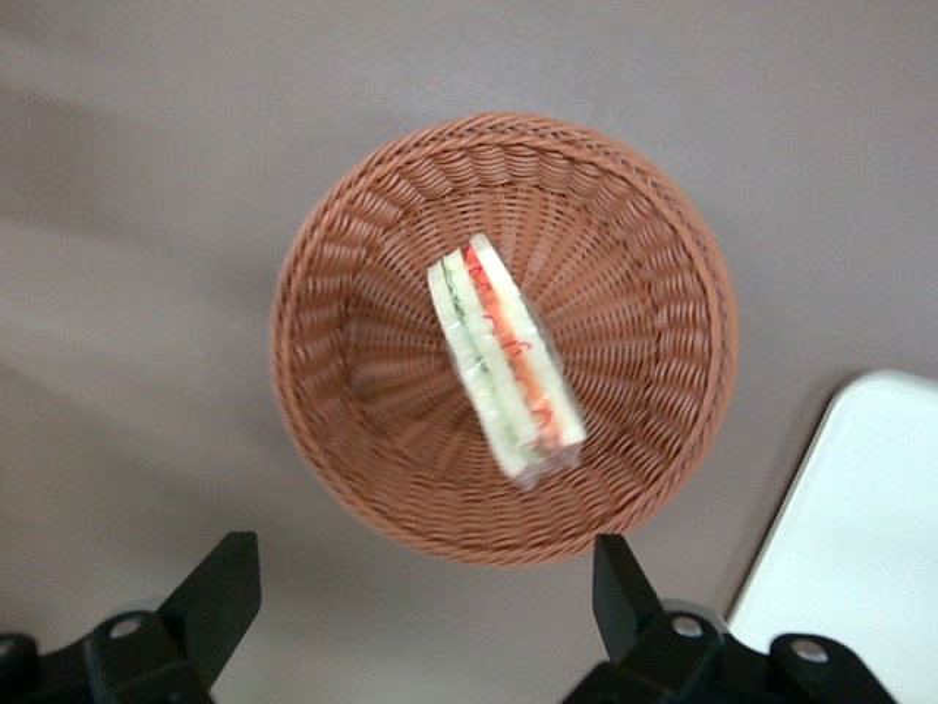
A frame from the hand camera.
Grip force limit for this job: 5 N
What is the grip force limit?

The grip force limit is 5 N.

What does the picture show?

It shows a wrapped sandwich in a round woven basket, seen from above with black gripper fingers at the bottom edge.

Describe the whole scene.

A round, reddish-brown woven basket sits on a plain grey surface with a wrapped sandwich inside it. Two black gripper fingers reach in from the bottom edge. Part of a white, round-cornered object is visible at the lower right.

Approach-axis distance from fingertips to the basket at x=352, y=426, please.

24.1 cm

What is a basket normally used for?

Holding or carrying things.

